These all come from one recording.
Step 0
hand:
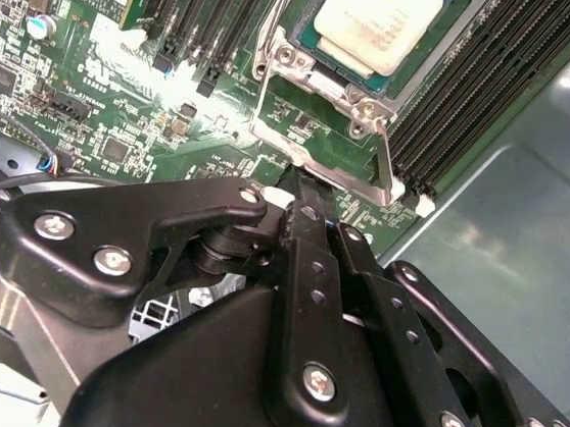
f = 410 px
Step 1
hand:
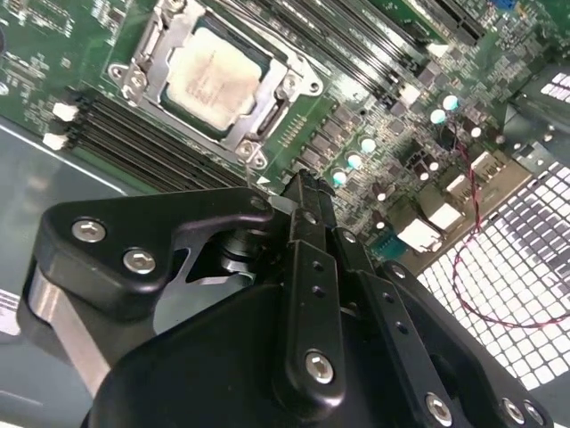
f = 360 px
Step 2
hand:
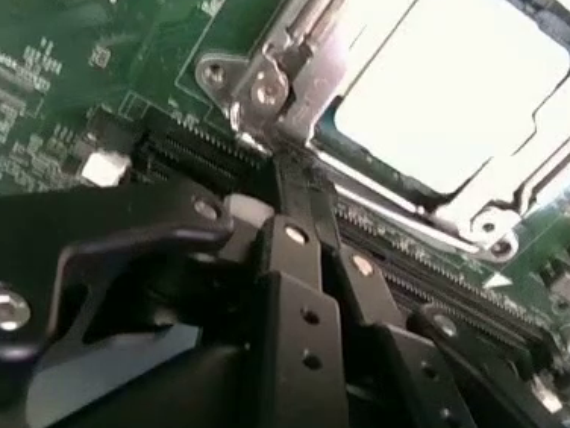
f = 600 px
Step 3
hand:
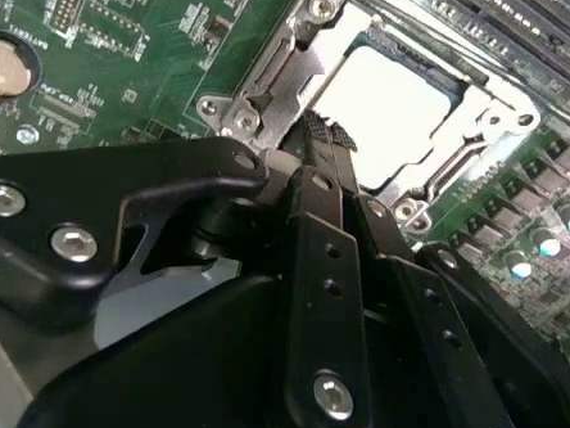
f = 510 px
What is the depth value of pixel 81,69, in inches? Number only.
7
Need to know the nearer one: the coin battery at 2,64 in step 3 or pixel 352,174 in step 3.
pixel 352,174 in step 3
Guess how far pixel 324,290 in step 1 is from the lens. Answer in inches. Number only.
3
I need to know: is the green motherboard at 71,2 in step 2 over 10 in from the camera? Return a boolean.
False
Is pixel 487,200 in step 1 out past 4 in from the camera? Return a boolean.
True
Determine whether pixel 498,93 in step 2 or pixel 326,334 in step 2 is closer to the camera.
pixel 326,334 in step 2
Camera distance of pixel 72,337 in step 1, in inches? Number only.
3
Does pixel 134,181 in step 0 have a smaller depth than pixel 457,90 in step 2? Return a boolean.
False
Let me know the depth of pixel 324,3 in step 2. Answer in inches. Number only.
5
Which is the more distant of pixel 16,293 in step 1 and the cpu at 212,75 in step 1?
pixel 16,293 in step 1
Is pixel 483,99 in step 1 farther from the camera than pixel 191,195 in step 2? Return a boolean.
True
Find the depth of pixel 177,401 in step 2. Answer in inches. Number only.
3
